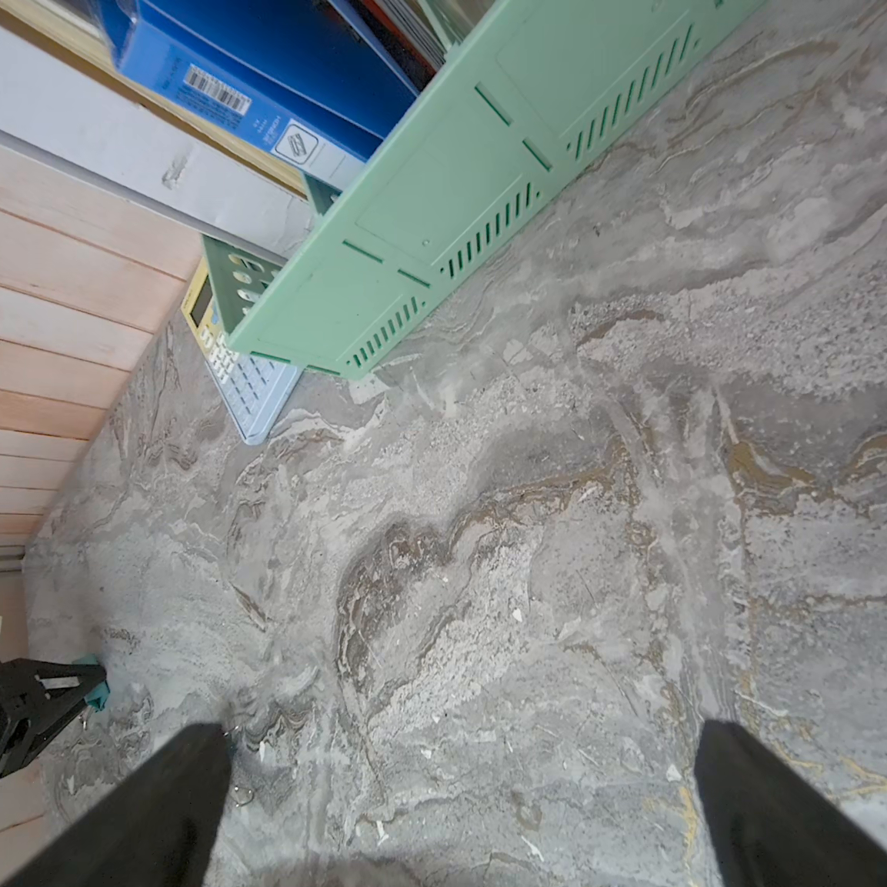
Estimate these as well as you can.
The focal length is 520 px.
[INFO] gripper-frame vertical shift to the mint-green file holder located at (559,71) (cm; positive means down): -12
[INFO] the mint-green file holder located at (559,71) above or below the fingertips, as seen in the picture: above
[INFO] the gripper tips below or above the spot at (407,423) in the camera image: below
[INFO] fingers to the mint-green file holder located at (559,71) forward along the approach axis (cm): 17
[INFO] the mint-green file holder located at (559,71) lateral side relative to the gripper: right
